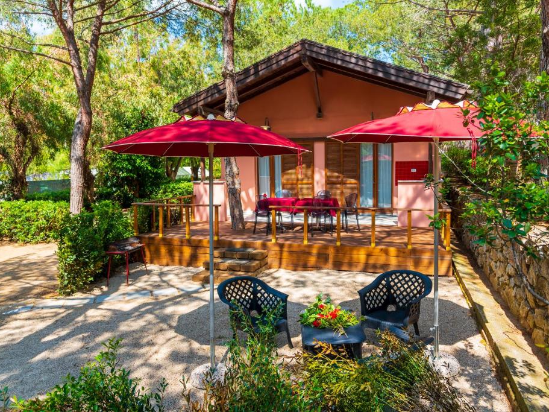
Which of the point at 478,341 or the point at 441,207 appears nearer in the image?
the point at 478,341

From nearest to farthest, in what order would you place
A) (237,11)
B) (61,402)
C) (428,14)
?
(61,402) → (237,11) → (428,14)

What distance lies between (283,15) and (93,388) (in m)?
31.2

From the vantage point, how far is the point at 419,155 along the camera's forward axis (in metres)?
10.3

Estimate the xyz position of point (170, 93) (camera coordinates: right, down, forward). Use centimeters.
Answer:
(-572, -623, 2186)

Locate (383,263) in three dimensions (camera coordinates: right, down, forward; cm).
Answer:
(199, 106, 711)

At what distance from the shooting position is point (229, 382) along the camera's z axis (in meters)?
2.49

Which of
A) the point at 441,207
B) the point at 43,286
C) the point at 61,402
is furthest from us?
the point at 441,207

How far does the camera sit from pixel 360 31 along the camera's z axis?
92.1 feet

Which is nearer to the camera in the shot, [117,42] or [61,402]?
[61,402]

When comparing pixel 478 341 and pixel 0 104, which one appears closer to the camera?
pixel 478 341

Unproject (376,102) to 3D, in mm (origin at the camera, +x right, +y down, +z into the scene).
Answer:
(2758, -2769, 10499)

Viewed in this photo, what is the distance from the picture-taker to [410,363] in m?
2.80

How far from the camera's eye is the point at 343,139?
456 centimetres

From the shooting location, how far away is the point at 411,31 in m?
20.4

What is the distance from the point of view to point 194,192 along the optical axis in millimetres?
10704

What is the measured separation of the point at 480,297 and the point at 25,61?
581 inches

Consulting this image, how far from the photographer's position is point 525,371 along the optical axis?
3.35m

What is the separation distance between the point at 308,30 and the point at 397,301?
96.9ft

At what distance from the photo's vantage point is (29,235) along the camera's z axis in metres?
11.3

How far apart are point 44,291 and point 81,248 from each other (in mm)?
989

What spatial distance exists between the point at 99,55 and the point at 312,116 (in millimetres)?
9204

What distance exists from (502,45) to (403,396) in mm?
15846
